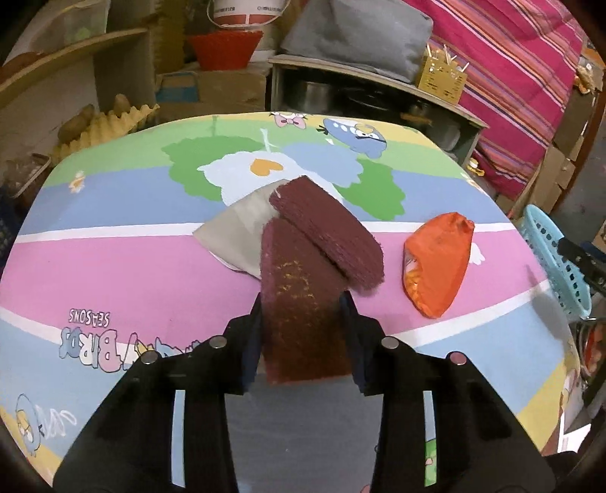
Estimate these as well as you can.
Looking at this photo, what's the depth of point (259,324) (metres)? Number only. 0.097
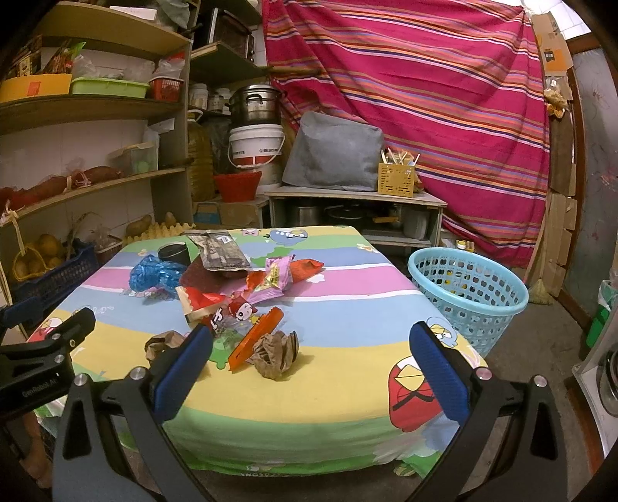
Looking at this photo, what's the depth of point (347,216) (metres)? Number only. 1.032
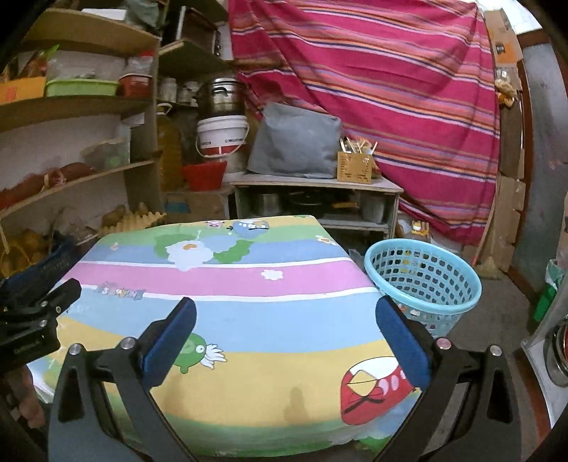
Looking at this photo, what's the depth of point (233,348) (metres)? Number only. 0.236
